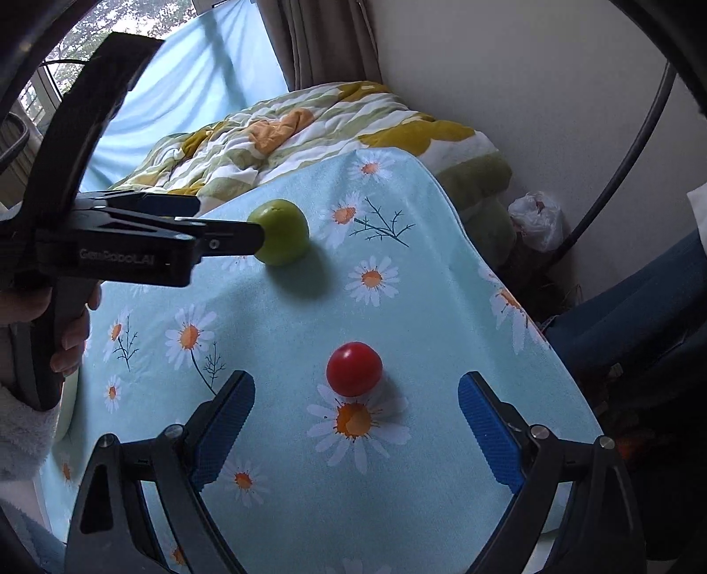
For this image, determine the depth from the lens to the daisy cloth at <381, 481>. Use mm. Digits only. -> 136
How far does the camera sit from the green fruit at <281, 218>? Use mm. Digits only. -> 189
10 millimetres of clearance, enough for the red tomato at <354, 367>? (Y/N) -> N
